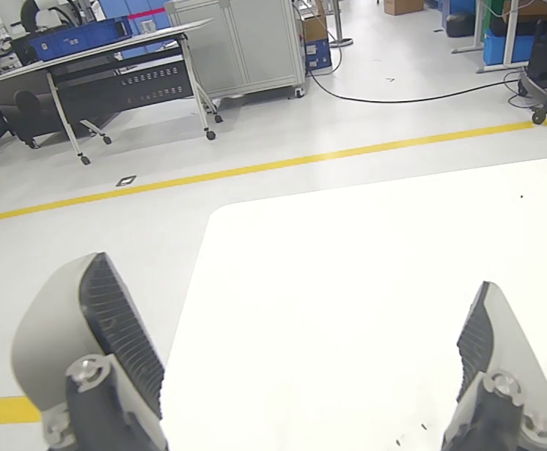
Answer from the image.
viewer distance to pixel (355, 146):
2.21 metres
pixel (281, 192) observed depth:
1.98 metres
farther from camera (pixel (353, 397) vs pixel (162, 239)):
Pixel (162, 239)
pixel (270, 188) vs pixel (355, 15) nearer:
Pixel (270, 188)
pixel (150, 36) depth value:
2.40 metres
